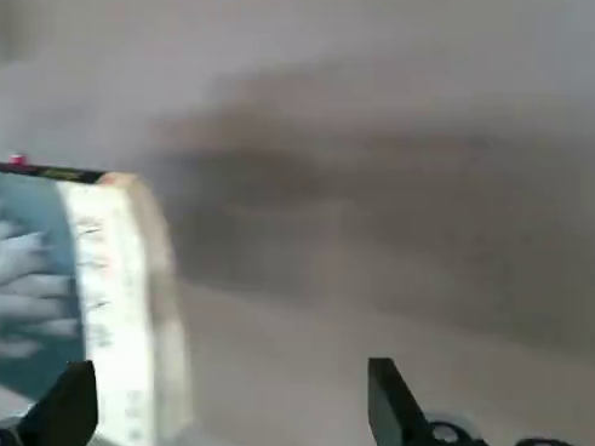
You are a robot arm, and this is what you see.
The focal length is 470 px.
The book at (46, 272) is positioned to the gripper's left.
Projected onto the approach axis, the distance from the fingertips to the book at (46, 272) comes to 17.6 centimetres.
